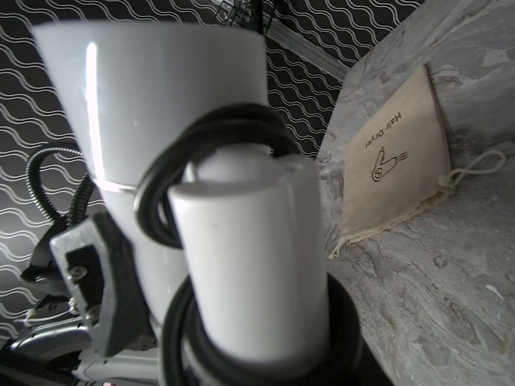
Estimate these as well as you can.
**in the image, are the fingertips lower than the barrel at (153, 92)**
yes

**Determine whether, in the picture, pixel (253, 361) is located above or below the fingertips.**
below

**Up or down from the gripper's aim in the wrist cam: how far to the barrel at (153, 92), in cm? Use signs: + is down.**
-8.2

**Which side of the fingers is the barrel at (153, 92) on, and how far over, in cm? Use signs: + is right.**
-3.5

